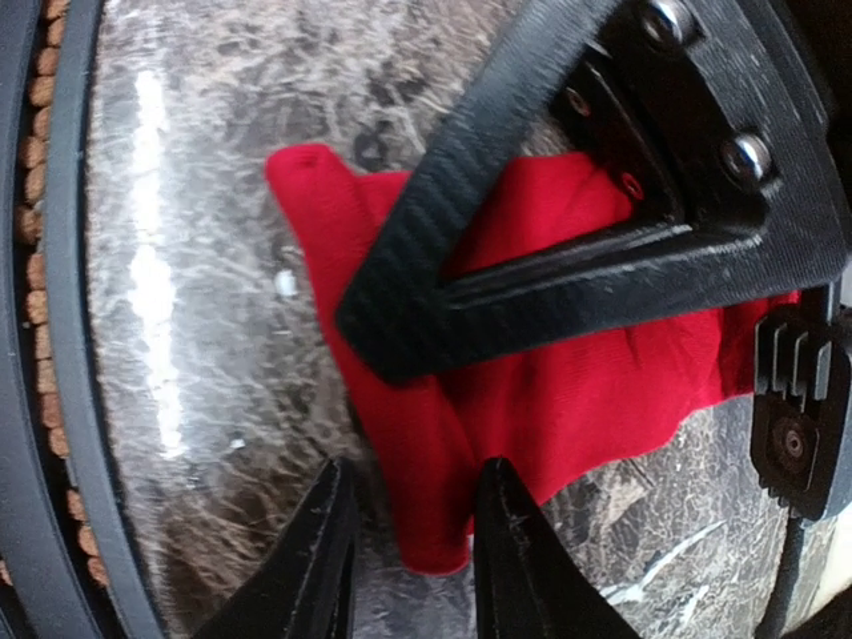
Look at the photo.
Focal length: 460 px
> Looking at this frame, should the TCP go left to align with the red cloth seen at x=569, y=406? Write 1 for yes and 0 for no.
0
> How far ahead, along the approach direction, is the red cloth seen at x=569, y=406 from the gripper fingers? A rough figure will do. Reply in plain English.
Moving straight along its axis, the tool tip reaches the level of the red cloth seen at x=569, y=406 after 2 cm.
